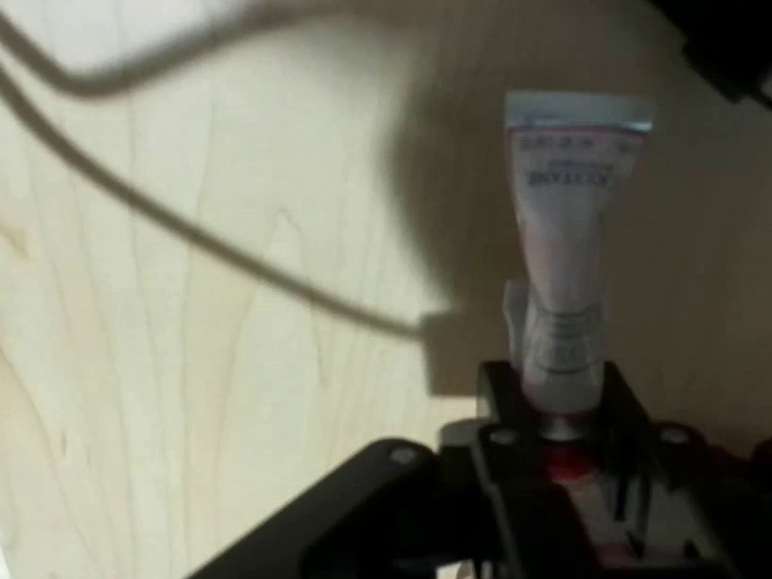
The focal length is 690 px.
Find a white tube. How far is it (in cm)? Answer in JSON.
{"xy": [577, 134], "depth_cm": 12.7}
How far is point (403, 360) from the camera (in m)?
0.193
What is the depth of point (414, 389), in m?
0.200
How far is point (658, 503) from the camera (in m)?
0.124
